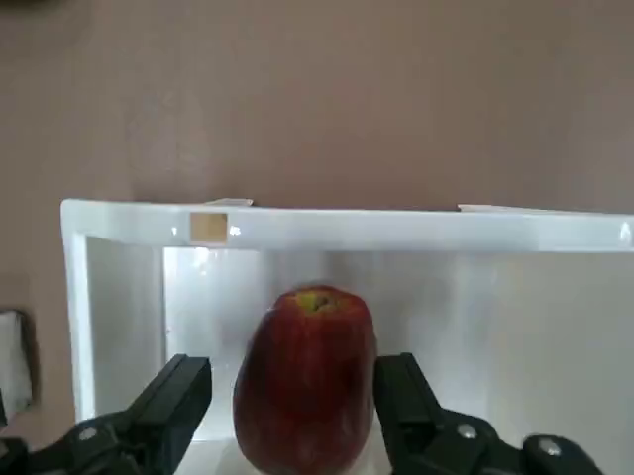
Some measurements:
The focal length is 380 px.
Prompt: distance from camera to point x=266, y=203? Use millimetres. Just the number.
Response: 210

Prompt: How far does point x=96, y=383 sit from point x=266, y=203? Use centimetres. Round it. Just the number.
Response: 11

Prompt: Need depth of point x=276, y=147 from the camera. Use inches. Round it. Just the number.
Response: 8

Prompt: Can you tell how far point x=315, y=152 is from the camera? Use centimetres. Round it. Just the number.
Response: 21

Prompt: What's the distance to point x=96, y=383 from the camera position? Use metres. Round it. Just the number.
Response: 0.15

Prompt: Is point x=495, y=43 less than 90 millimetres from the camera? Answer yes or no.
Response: No

